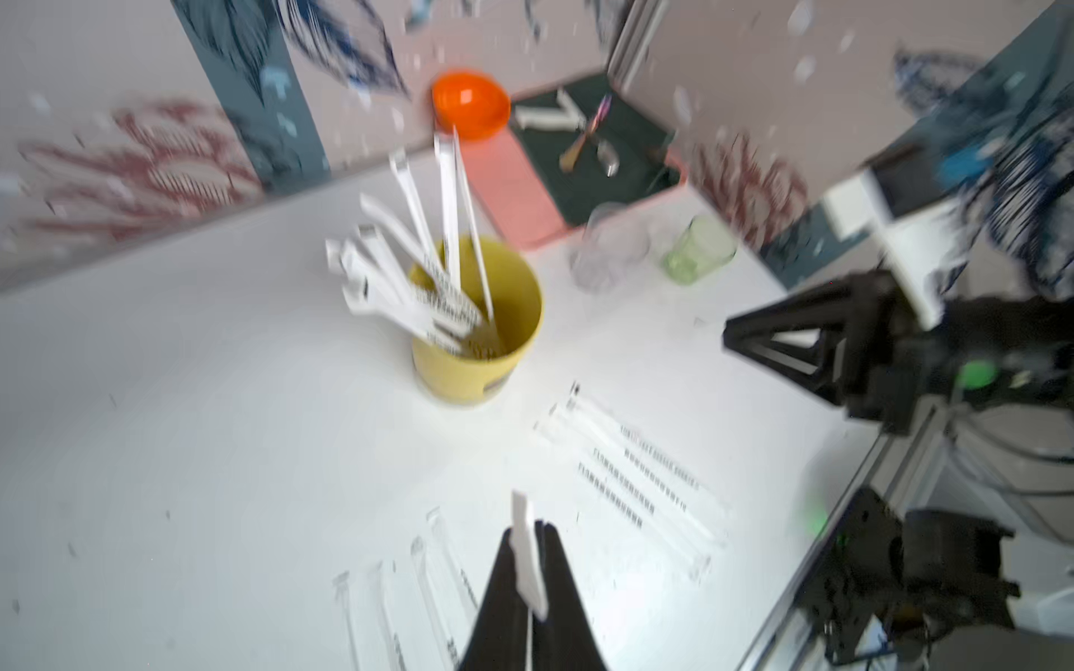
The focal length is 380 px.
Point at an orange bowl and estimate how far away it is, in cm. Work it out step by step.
Position in the image: (471, 103)
Edge pixels: (433, 105), (510, 105)
Size in pixels = 510 - 433 = 77 px
Real size ≈ 11.3 cm
Depth = focal length * real size / size in pixels = 380 * 11.3 / 77 = 55.8 cm
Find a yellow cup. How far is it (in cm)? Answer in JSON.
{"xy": [460, 381], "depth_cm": 32.7}
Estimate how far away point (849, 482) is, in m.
0.512
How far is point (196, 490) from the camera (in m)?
0.342
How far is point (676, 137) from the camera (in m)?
0.743
